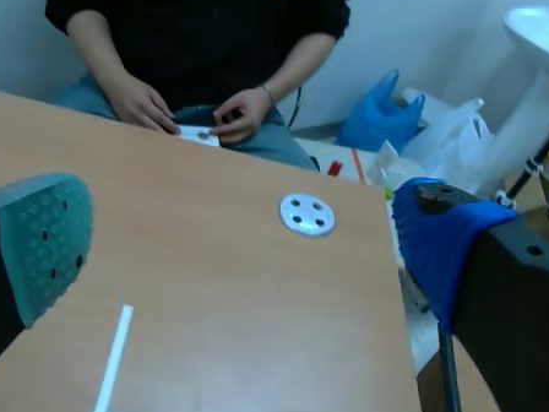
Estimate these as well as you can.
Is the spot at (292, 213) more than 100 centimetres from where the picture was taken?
no
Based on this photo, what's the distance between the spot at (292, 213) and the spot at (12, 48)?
A string stretched from the spot at (292, 213) to the spot at (12, 48) would measure 83 centimetres.
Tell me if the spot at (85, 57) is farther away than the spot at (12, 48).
no
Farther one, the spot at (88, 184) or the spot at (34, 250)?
Of the spot at (88, 184) and the spot at (34, 250), the camera is farther from the spot at (88, 184).
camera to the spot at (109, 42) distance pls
The spot at (109, 42) sits 91 centimetres from the camera.
